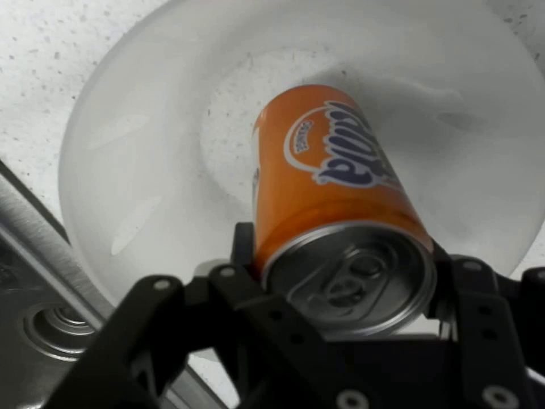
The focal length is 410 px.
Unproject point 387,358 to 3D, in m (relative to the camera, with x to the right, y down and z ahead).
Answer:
(0.024, 0.033, 0.091)

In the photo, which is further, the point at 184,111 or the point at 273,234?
the point at 184,111

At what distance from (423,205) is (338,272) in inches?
5.79

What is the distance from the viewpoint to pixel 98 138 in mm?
171

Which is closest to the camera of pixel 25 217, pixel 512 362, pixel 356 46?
pixel 512 362

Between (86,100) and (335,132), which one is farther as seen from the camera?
(335,132)

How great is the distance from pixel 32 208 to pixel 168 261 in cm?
10.8

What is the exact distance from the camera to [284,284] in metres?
0.136

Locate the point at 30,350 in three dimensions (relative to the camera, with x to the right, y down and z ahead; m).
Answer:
(-0.334, 0.201, 0.555)

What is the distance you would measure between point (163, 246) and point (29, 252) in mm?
125

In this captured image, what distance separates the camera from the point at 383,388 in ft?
0.273

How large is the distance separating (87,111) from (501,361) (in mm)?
141

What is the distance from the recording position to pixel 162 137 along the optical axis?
0.755ft

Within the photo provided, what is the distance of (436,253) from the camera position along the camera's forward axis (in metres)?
0.139

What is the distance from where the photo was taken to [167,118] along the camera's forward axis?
0.227 metres

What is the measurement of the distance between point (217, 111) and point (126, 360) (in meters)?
0.172

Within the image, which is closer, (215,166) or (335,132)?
(335,132)

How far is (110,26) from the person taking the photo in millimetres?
208

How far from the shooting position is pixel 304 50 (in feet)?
0.720

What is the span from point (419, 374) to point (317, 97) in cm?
13.2

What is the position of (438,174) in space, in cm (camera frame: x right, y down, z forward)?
(10.0, -1.8, 25.7)

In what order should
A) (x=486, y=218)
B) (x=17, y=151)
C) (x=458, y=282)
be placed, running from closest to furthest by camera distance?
(x=458, y=282)
(x=486, y=218)
(x=17, y=151)

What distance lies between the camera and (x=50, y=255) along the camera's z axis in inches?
11.50
